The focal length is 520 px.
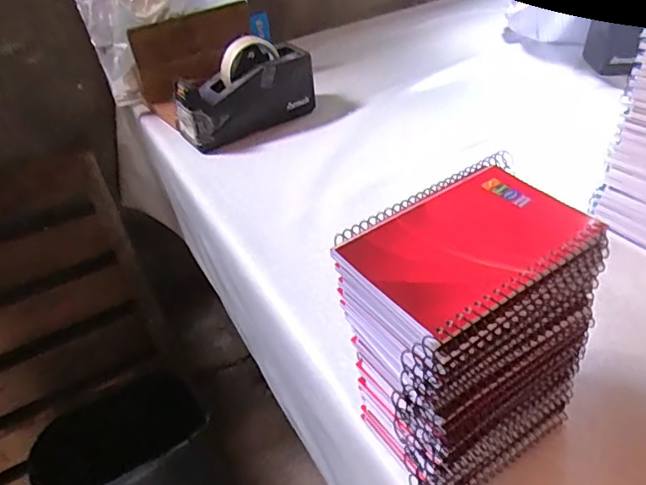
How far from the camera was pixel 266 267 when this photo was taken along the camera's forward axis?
0.531 metres

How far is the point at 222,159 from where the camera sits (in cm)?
72.2

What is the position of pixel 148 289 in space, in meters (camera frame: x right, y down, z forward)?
(-0.369, 0.100, 1.101)

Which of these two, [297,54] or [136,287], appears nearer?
[297,54]

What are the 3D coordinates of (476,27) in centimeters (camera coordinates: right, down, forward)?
(29.6, -41.6, 100.7)

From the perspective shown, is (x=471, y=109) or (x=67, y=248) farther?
(x=67, y=248)

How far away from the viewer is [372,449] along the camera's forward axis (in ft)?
1.279

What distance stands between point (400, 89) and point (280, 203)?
0.361 meters

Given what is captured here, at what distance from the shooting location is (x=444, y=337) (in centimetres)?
23.5

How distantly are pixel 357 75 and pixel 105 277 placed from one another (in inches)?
24.49

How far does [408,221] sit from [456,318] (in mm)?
75

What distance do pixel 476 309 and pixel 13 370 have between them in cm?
103.1

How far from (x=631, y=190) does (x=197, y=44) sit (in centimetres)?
67.2

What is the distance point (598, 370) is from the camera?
0.426m

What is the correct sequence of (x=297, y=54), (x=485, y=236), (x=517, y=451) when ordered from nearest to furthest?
(x=485, y=236), (x=517, y=451), (x=297, y=54)

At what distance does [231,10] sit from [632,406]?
79.9cm

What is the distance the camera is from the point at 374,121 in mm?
779

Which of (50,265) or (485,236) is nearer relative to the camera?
(485,236)

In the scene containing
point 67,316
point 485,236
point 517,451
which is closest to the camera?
point 485,236

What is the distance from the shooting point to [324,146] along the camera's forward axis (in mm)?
719

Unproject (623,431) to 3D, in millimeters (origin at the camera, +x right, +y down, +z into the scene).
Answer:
(220, 138, 380)

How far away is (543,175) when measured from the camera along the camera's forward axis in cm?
62.8

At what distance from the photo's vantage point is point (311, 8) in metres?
1.148
